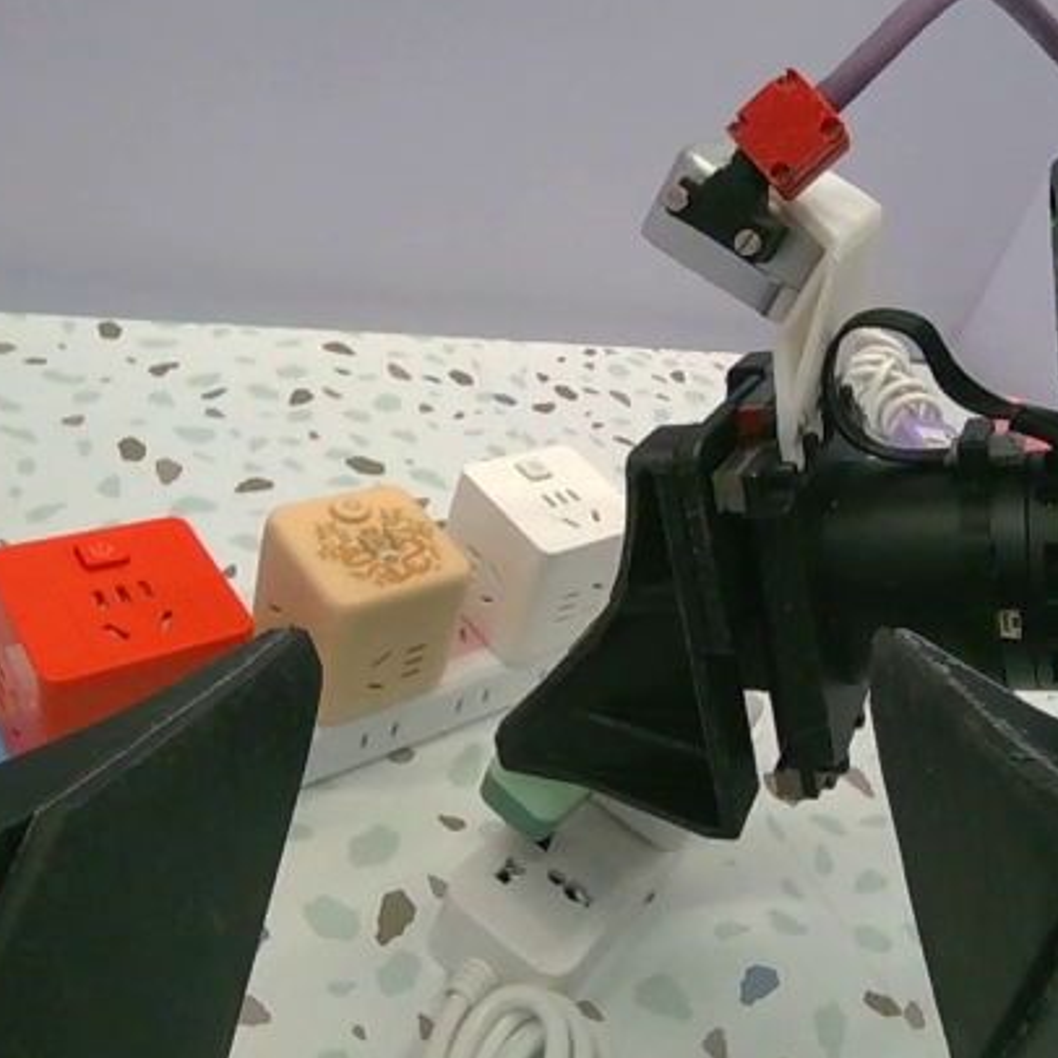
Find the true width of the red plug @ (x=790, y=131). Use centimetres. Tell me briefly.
From the image, the width of the red plug @ (x=790, y=131) is estimated at 1.9 centimetres.

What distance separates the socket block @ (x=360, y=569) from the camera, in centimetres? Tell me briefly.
The camera sees the socket block @ (x=360, y=569) at a depth of 33.5 centimetres.

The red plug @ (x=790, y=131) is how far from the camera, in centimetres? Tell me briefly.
From the lens, the red plug @ (x=790, y=131) is about 20.4 centimetres away.

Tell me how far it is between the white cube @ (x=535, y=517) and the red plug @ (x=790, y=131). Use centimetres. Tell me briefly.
The 3D distance between the white cube @ (x=535, y=517) and the red plug @ (x=790, y=131) comes to 21.7 centimetres.

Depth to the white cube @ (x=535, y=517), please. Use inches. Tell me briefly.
The white cube @ (x=535, y=517) lies at roughly 15.4 inches from the camera.

